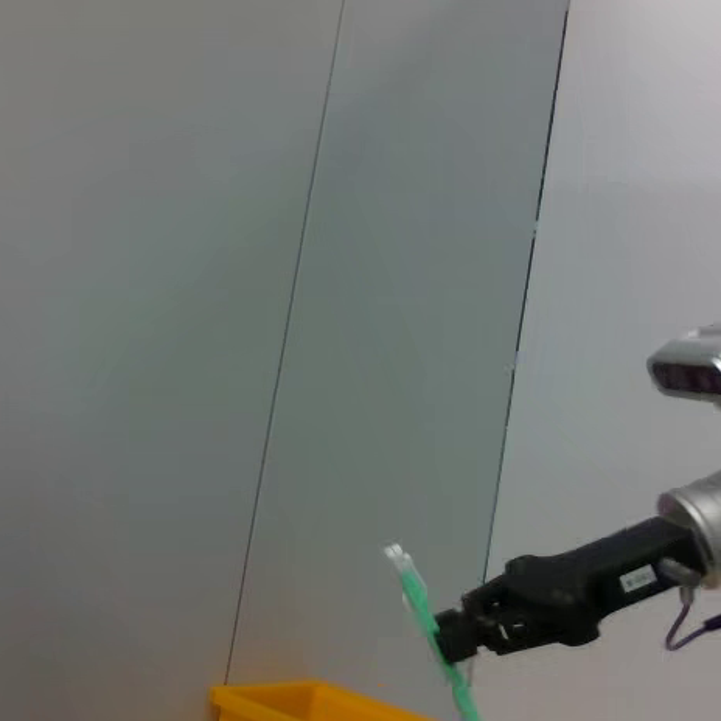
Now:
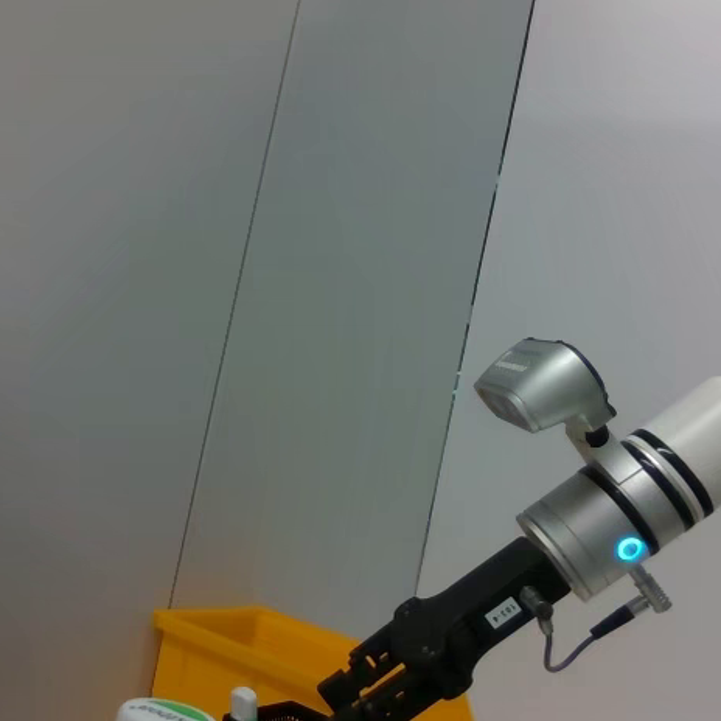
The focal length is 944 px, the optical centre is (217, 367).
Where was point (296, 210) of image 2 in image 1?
[334, 289]
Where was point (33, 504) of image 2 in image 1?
[91, 586]
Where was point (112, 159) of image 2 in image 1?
[157, 254]
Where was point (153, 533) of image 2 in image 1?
[206, 610]
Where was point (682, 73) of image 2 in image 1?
[711, 137]
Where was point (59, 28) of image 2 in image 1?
[105, 140]
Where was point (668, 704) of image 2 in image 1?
out of view
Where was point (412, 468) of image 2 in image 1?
[463, 535]
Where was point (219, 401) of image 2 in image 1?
[267, 477]
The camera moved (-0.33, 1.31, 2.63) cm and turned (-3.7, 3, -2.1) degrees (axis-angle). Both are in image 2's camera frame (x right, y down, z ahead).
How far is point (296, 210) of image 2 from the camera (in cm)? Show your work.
Match in image 1: (334, 289)
Lens distortion: small
Without the rotation = (334, 289) rotated by (3.7, -3, 2.1) degrees = (289, 231)
Shift in y = 231 − 210 = 21 px
Pixels from centre = 231 − 367 = -136 px
Depth = (focal length × move down − pixels from centre × move ahead) ÷ shift = (944 × 1.31 − (-136) × 2.63) ÷ 21 = (1236.64 − (-357.68)) ÷ 21 = 1594.32 ÷ 21 = 75.9 cm
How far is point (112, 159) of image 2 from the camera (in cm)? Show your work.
Match in image 1: (157, 254)
Lens distortion: small
Without the rotation = (157, 254) rotated by (3.7, -3, 2.1) degrees = (112, 188)
Shift in y = 188 − 159 = 29 px
Pixels from centre = 188 − 367 = -179 px
Depth = (focal length × move down − pixels from centre × move ahead) ÷ shift = (944 × 1.31 − (-179) × 2.63) ÷ 29 = (1236.64 − (-470.77)) ÷ 29 = 1707.41 ÷ 29 = 58.9 cm
